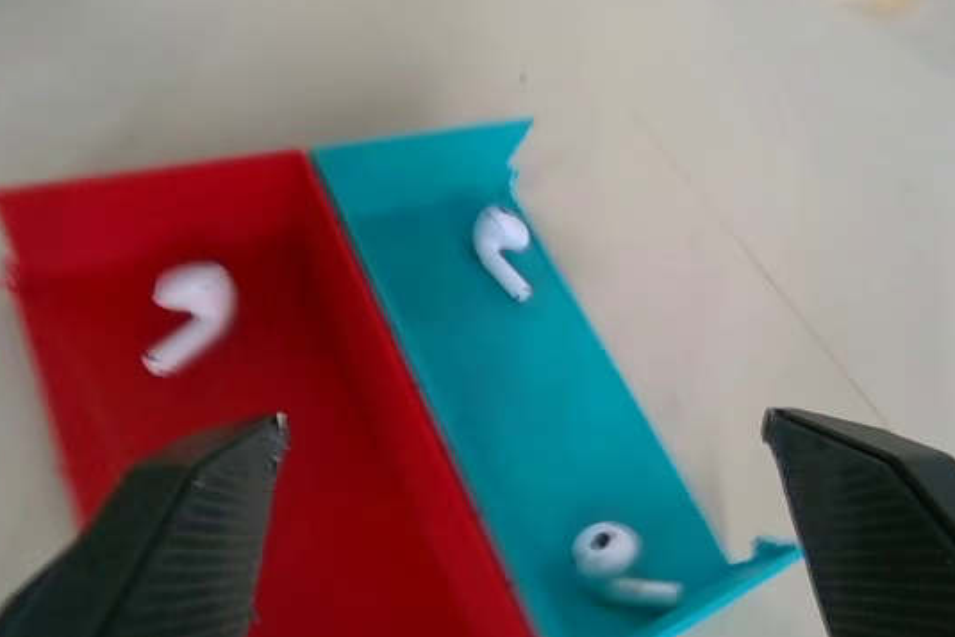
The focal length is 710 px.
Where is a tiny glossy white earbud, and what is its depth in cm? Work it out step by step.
Pixel: (606, 548)
Edges: (585, 530), (655, 607)
Apparent size = sqrt((655 - 585)**2 + (607 - 530)**2) = 104 px
True size ~ 2.7 cm
Depth = focal length * true size / apparent size = 710 * 2.7 / 104 = 18.4 cm
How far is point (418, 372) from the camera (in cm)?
21.1
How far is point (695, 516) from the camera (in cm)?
21.8
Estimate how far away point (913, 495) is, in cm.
7.0
